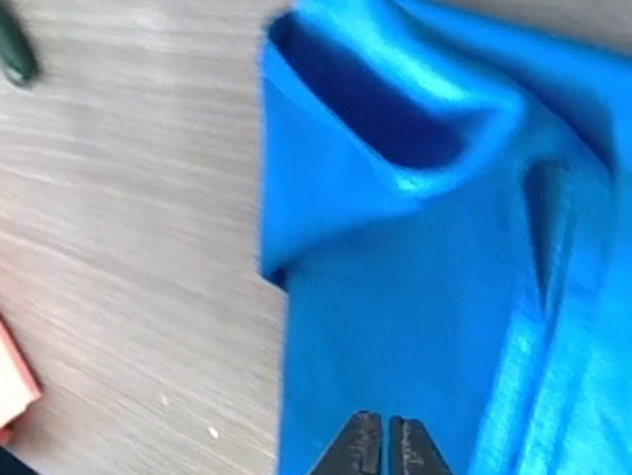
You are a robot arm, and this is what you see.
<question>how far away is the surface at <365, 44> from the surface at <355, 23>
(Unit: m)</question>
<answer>0.006</answer>
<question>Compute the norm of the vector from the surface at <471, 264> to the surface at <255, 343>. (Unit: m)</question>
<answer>0.115</answer>
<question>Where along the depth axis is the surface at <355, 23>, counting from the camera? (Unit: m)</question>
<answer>0.189</answer>
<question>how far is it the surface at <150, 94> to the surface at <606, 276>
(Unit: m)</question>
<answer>0.180</answer>
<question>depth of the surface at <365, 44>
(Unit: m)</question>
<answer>0.188</answer>
